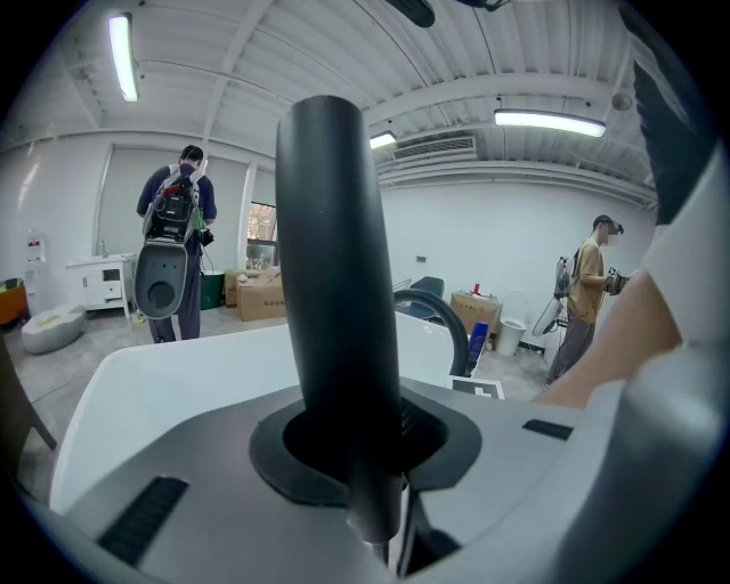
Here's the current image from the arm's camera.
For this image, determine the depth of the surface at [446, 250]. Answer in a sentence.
The distance between the lens and the surface at [446, 250] is 2.68 metres.
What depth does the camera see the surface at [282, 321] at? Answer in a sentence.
The camera is separated from the surface at [282, 321] by 2.15 metres.
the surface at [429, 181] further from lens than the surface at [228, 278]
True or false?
True.
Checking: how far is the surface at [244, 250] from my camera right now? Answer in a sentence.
The surface at [244, 250] sits 2.76 metres from the camera.
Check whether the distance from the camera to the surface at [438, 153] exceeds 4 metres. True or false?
False.
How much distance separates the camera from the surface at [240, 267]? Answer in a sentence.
Looking through the camera, the surface at [240, 267] is about 2.78 metres away.
